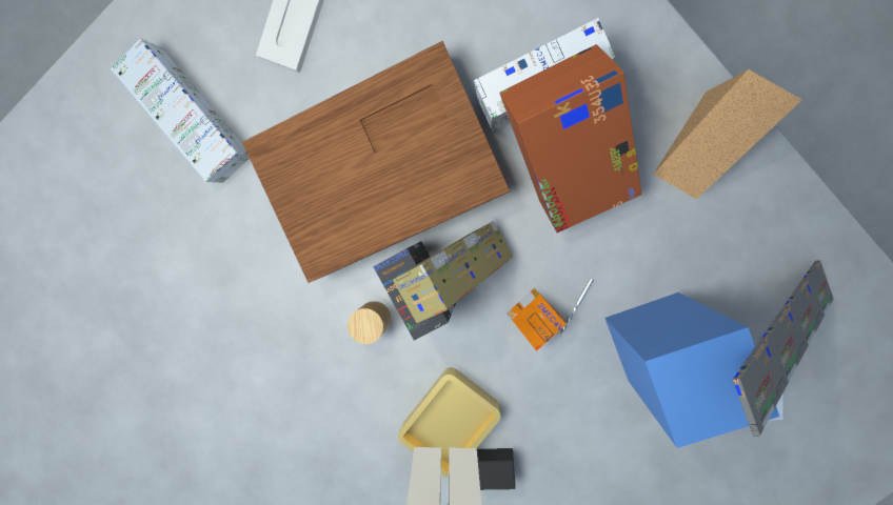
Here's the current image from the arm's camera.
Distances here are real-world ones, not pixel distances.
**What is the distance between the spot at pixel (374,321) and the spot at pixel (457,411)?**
Approx. 5in.

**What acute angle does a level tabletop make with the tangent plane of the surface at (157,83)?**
Approx. 0 deg.

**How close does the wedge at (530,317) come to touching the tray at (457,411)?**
Approx. 3in.

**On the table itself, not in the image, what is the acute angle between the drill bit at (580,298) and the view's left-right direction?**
Approx. 63 deg.

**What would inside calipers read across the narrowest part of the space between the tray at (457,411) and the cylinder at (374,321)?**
Approx. 3in.

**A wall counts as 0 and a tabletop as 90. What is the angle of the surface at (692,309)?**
Approx. 0 deg.

